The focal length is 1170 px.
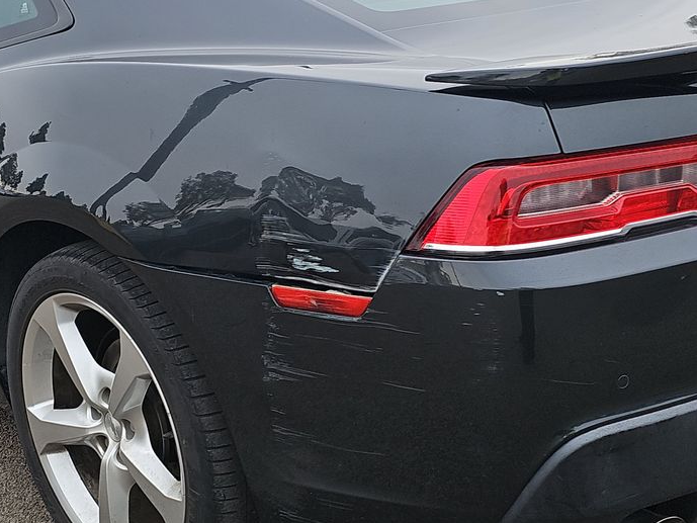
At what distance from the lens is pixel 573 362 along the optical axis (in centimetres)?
178

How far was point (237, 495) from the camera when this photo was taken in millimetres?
2131

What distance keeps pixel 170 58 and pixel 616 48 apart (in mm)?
827

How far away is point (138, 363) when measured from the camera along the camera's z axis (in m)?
2.23

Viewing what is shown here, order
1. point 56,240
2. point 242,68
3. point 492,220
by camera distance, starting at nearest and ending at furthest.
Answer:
point 492,220 → point 242,68 → point 56,240

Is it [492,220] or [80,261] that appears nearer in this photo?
[492,220]

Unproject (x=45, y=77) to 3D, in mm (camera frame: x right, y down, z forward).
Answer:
(-647, -393, 2445)

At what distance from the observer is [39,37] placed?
2.58m

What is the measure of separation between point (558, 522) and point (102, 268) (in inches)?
37.8

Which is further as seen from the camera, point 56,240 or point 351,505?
point 56,240

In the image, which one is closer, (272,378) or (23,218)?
(272,378)

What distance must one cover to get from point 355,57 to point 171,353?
627 mm

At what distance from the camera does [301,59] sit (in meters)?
2.09

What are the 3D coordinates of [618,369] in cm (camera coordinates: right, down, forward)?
(40, 16, 181)

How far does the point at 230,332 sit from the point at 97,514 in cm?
74

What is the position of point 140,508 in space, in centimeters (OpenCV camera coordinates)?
(-45, 53, 250)

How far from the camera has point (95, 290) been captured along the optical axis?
7.32ft

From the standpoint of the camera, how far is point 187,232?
2046mm

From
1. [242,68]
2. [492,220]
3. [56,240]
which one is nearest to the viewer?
[492,220]

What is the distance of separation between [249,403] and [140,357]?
299 millimetres

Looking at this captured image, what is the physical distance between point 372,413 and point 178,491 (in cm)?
54

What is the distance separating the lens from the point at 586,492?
6.05ft

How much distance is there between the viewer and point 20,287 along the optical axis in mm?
2480
